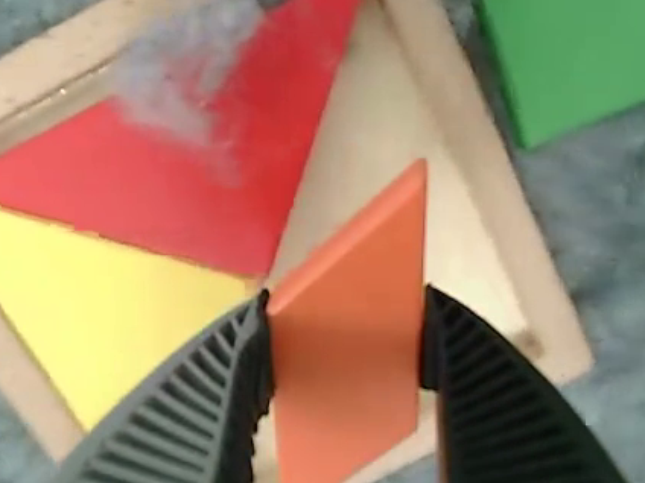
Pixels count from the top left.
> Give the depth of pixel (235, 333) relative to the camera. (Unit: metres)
0.11
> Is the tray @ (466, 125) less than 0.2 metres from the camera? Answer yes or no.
yes
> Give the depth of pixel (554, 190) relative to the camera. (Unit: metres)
0.14
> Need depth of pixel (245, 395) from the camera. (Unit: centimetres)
10
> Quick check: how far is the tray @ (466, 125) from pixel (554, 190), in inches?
1
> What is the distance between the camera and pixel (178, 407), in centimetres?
10
